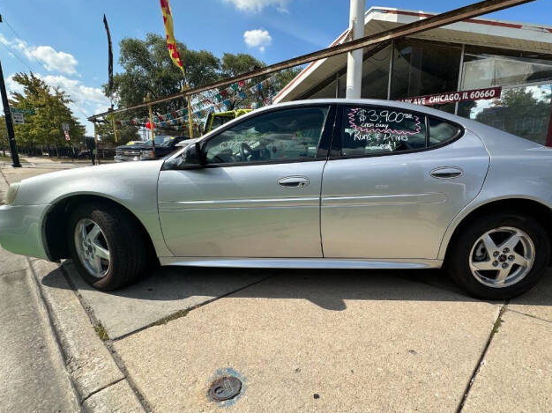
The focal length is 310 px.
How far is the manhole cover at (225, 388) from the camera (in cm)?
156.7
